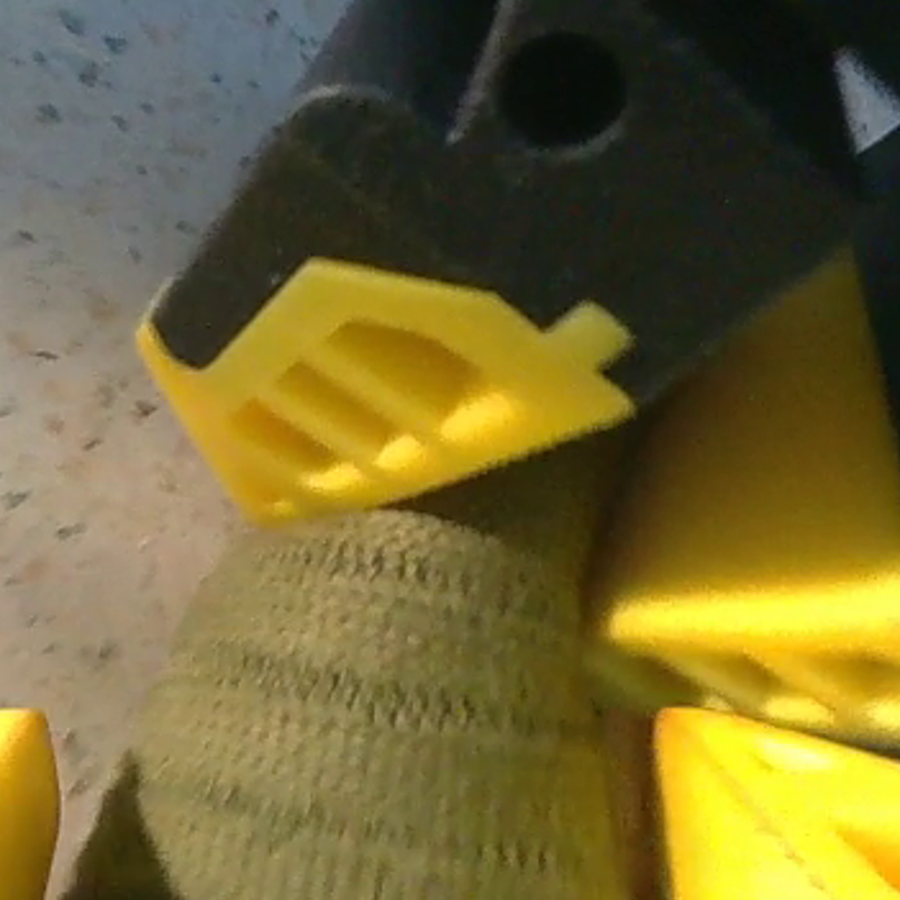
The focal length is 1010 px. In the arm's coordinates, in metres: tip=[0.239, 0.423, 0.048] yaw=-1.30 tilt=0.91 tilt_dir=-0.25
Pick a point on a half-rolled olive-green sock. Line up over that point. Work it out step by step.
Half-rolled olive-green sock: pixel (360, 801)
Spot straight below the gripper: (352, 762)
Gap right in the picture ≈ -0.008 m
Gap up in the picture ≈ -0.002 m
Picture right, in the arm's axes = (cos(yaw), sin(yaw)) = (cos(-1.30), sin(-1.30)) = (0.267, -0.964)
Picture up, in the arm's axes = (-sin(yaw), cos(yaw)) = (0.964, 0.267)
Move = gap right · picture right + gap up · picture up = -0.008 · (0.267, -0.964) + (-0.002) · (0.964, 0.267) = (-0.004, 0.007) m
New position = tip + move = (0.239, 0.423) + (-0.004, 0.007) = (0.235, 0.430) m
Distance to move = √((-0.004)² + 0.007²) = 0.008 m
Already lined up (within 0.02 m)? 0.008 < 0.02, so yes
